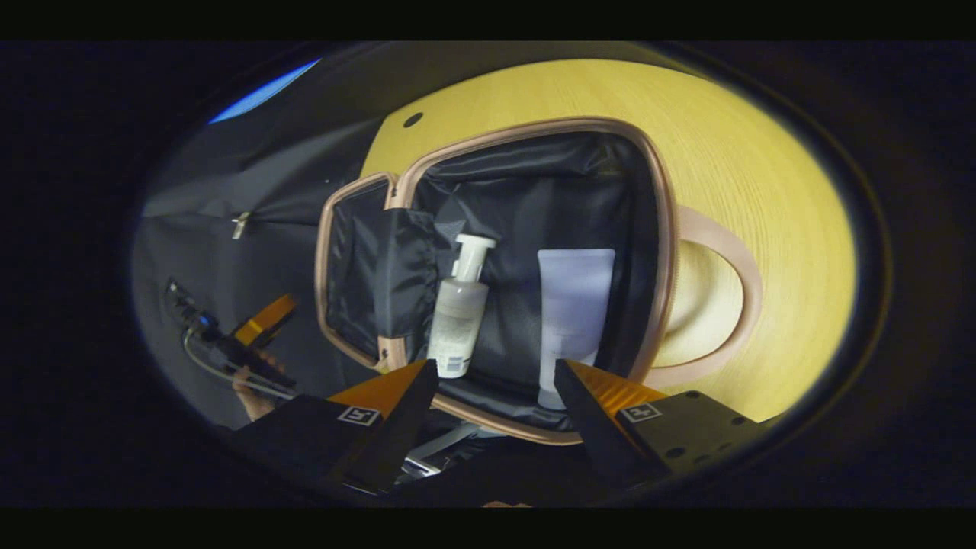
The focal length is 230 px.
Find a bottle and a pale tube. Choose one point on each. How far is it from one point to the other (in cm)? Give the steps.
Bottle: pixel (462, 294), depth ≈ 22.0 cm
Pale tube: pixel (574, 269), depth ≈ 17.8 cm
Gap across the image ≈ 9.7 cm
Depth gap = 22.0 - 17.8 = 4.2 cm
Straight-line distance = sqrt(gap across the image^2 + depth gap^2) = sqrt(9.7^2 + 4.2^2) = 10.6 cm
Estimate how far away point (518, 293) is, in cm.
22.5
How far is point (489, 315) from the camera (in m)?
0.243
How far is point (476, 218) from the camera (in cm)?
23.7
